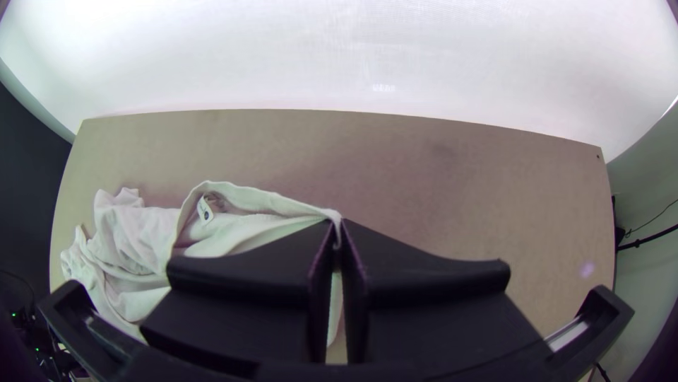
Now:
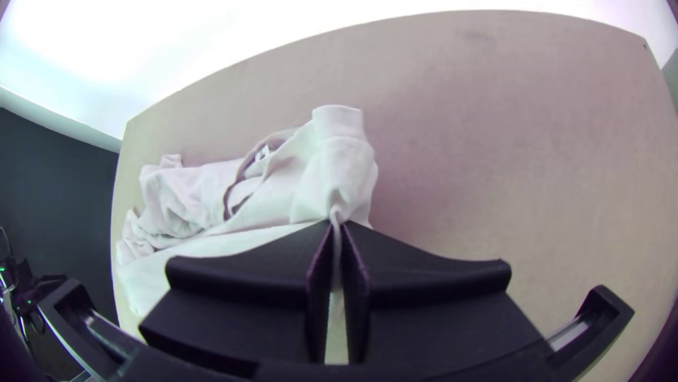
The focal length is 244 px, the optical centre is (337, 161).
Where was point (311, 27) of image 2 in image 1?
[290, 98]
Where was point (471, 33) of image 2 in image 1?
[438, 145]
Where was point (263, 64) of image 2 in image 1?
[236, 123]
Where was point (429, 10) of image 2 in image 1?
[405, 112]
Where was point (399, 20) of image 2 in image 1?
[376, 117]
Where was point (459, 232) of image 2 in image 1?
hidden
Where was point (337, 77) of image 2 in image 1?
[308, 164]
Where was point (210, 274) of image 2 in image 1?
on the gripper
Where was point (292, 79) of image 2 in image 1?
[264, 152]
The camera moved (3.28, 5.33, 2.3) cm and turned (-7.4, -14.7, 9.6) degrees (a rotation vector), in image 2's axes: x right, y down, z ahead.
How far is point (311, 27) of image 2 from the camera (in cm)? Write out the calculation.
In image 1: (290, 98)
Lens distortion: too large to triangulate
Depth ≈ 27.0 cm
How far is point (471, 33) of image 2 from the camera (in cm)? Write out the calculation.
In image 1: (438, 145)
Lens distortion: too large to triangulate
Depth ≈ 18.4 cm
